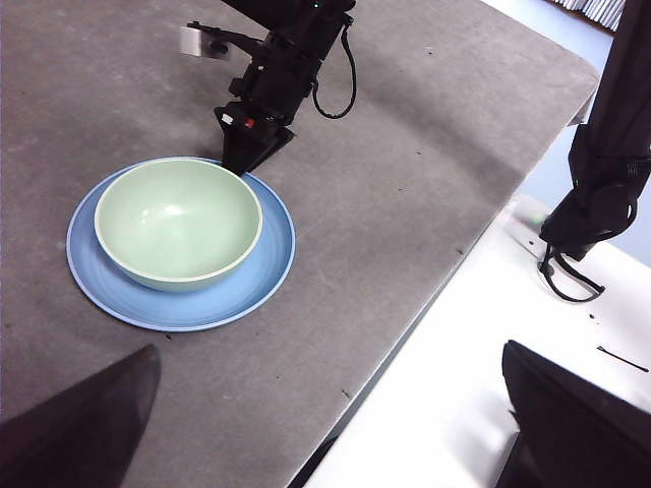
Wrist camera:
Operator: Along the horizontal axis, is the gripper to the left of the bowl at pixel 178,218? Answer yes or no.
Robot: No.
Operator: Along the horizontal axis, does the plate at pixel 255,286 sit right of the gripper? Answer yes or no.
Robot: No.
